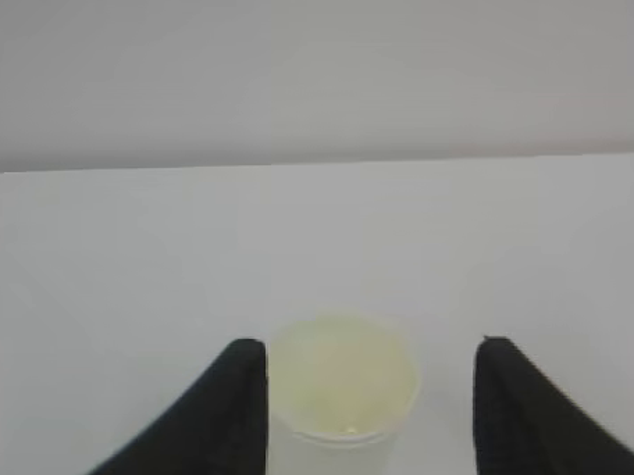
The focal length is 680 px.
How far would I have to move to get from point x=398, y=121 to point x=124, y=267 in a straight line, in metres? ~0.264 metres.
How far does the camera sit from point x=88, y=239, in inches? ~19.2 inches.
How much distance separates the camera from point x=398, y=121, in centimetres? ~59.1 centimetres.
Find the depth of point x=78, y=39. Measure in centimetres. ~50.9 centimetres.
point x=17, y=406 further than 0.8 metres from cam No.
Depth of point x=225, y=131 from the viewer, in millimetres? ~578 millimetres.
